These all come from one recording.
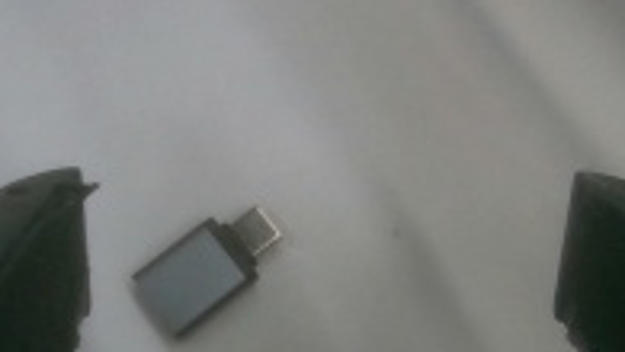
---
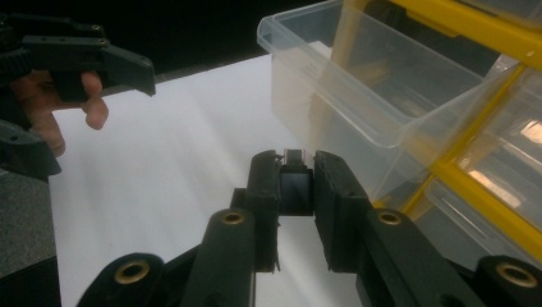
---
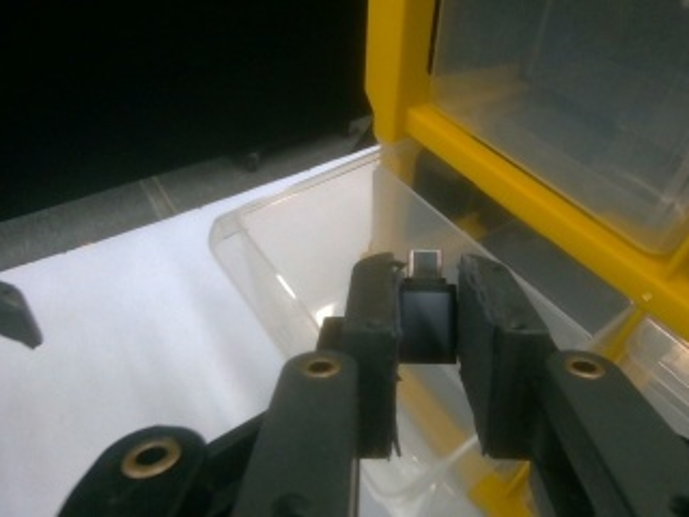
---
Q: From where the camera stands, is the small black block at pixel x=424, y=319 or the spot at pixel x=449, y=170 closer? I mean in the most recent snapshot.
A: Should be the small black block at pixel x=424, y=319.
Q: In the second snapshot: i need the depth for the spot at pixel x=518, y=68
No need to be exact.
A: Estimated at 6 in.
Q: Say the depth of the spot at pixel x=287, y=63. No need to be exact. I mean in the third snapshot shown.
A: Looks like 52 in.
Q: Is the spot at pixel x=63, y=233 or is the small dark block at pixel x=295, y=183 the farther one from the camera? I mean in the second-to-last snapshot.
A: Probably the spot at pixel x=63, y=233.
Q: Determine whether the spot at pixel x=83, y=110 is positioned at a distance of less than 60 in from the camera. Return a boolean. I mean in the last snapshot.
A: true
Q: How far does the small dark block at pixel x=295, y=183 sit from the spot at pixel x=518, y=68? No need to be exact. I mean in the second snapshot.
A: The distance is about 6 in.
